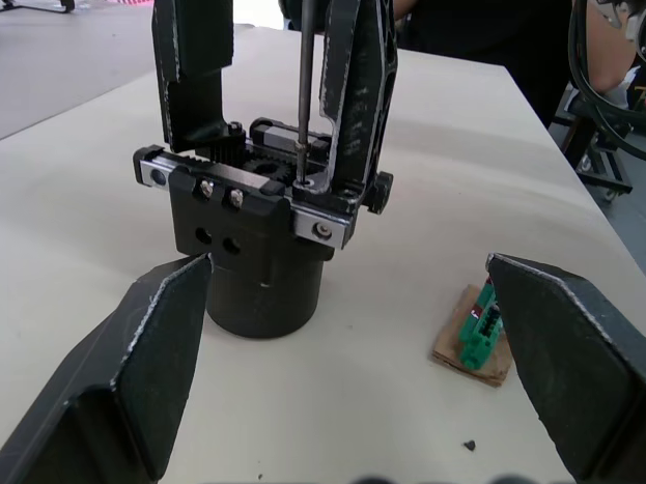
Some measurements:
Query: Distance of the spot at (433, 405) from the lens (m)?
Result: 0.138 m.
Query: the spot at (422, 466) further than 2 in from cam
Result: Yes.
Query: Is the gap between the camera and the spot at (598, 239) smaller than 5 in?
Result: No.
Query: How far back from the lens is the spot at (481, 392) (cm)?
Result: 14.4 cm.
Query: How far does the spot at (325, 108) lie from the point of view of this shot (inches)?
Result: 4.3 in.
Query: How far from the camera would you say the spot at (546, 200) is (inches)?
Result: 10.6 in.
